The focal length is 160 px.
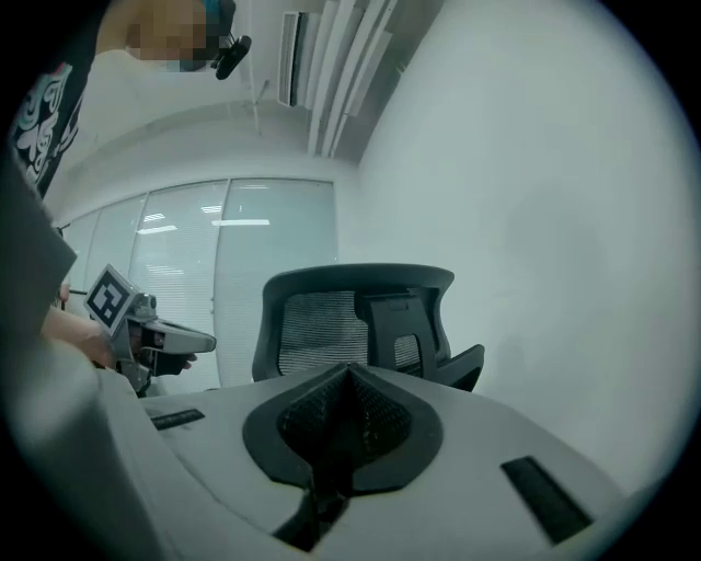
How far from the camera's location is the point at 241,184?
132.7cm

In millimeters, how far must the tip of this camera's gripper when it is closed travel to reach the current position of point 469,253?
637

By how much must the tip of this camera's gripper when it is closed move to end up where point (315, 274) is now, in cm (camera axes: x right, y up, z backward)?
(-2.8, 5.8, -5.7)

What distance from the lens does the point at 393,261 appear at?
1.06 meters

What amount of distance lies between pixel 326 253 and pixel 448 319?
1.12 m

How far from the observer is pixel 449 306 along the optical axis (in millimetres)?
629

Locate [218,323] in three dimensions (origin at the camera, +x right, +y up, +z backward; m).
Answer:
(-1.082, -0.365, -1.115)

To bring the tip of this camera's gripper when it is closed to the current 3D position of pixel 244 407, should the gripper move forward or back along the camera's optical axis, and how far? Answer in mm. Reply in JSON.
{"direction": "back", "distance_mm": 53}

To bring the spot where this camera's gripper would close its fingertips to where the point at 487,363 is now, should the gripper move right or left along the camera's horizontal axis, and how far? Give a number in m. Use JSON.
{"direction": "right", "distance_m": 0.476}

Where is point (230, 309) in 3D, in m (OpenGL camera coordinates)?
(-0.979, -0.247, -1.160)

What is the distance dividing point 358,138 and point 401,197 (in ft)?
4.44

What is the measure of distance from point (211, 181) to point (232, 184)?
0.26 metres

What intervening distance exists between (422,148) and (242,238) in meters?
1.48

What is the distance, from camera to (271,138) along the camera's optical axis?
1.46 metres

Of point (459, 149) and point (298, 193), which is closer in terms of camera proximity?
point (459, 149)

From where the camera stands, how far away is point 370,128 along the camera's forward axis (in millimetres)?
1393

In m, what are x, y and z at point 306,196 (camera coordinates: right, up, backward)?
(-0.441, 0.809, -1.495)

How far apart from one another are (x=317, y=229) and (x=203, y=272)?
1082 mm

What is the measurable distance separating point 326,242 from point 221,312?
1.09 meters

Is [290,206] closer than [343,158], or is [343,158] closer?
[290,206]

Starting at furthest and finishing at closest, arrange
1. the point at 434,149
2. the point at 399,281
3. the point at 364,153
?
the point at 364,153, the point at 434,149, the point at 399,281

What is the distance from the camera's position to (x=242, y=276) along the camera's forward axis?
1229mm

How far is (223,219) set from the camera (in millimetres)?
1244

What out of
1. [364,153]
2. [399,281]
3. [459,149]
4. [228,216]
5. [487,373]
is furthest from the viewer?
[364,153]

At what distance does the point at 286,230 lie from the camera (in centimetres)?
139.4

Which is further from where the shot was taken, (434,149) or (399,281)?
(434,149)

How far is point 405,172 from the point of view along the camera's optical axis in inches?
34.84
